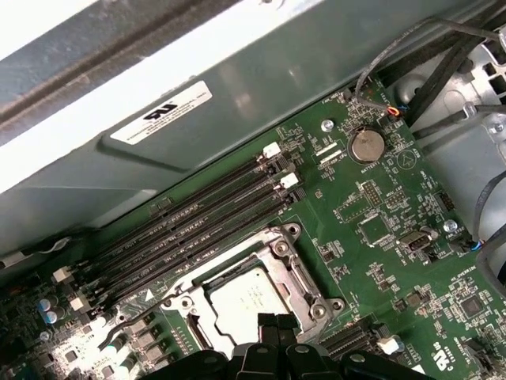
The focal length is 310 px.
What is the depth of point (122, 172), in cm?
11.9
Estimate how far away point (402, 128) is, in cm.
19.8
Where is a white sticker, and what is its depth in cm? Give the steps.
Pixel: (178, 106)
Edges: (121, 140), (207, 87)
Size in the image = √((207 − 121)² + (140 − 87)²) = 101 px
Physical size ≈ 3.0 cm
Depth = focal length × physical size / size in the image = 310 × 3.0 / 101 = 9.2 cm
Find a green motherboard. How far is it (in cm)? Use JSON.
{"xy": [383, 245], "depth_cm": 19.9}
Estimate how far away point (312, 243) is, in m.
0.200
